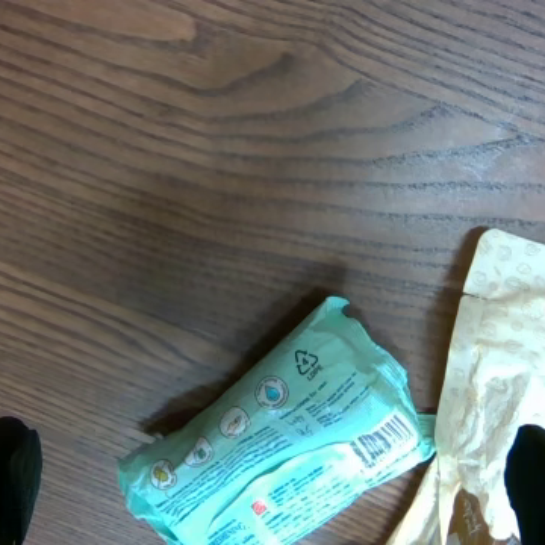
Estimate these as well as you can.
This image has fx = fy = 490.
How much further along its pointing direction must the tool tip go to reach the level of the teal packet at (279, 430), in centimeters? A rough figure will do.
Answer:
Around 8 cm forward.
